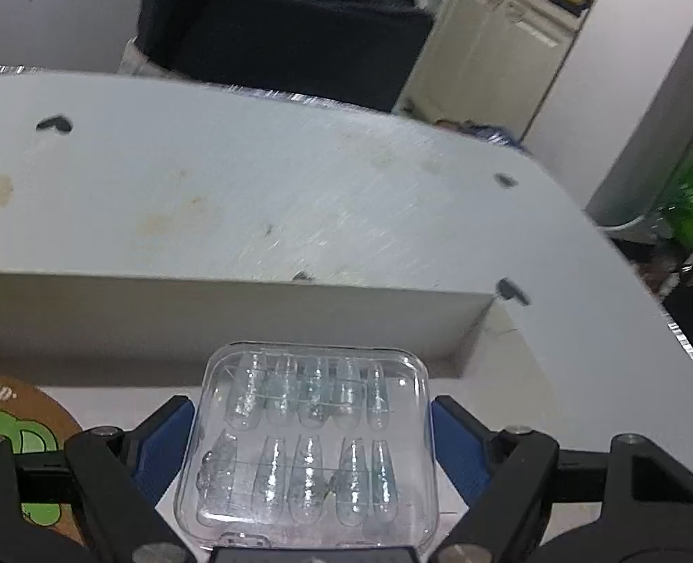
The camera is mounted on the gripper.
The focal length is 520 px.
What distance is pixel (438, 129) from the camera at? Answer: ~535 millimetres
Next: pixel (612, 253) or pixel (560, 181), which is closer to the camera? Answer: pixel (612, 253)
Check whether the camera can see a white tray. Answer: yes
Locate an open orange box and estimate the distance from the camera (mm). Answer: no open orange box in this image
